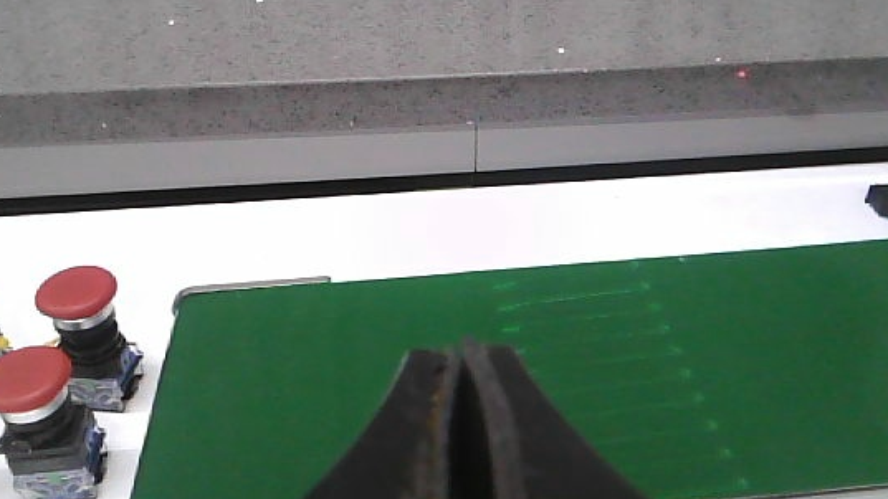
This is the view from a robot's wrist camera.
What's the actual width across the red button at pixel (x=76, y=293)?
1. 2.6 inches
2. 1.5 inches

2

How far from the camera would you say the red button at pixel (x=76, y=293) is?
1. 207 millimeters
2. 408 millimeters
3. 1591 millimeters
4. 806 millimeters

2

